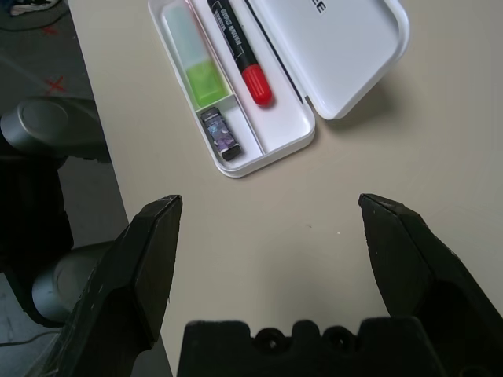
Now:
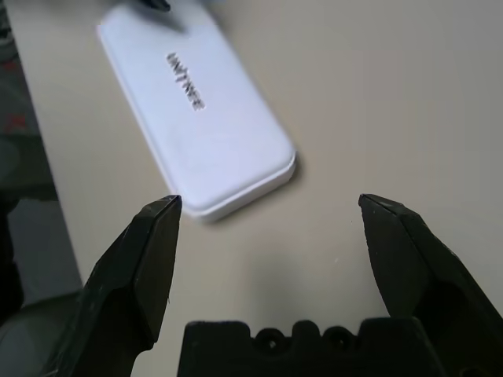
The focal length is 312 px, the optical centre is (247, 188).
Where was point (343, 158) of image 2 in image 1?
[360, 132]
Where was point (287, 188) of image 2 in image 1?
[307, 158]
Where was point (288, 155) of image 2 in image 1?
[310, 128]
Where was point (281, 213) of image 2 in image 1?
[301, 179]
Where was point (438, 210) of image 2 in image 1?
[444, 183]
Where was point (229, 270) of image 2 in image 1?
[253, 225]
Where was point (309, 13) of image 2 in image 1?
out of view
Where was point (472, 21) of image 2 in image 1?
out of view
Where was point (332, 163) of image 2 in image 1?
[350, 137]
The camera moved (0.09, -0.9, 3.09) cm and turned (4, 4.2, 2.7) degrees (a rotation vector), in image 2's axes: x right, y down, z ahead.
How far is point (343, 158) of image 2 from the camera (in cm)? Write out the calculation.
In image 1: (360, 132)
Lens distortion: small
With the camera's turn undone = (360, 132) rotated by (-4, -4.2, -2.7) degrees = (332, 151)
Parallax in x = 332 - 343 = -11 px
Pixels from centre = 332 - 247 = 85 px
Depth = (focal length × move right - pixels from centre × move ahead) / parallax = (312 × 0.09 - 85 × 3.09) / (-11) = (28.08 - 262.65) / (-11) = -234.57 / (-11) = 21.3 cm
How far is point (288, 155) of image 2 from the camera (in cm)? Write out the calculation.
In image 1: (310, 128)
Lens distortion: small
With the camera's turn undone = (310, 128) rotated by (-4, -4.2, -2.7) degrees = (284, 149)
Parallax in y = 149 - 155 = -6 px, too small to triangulate
Estimated depth ≈ 21.8 cm
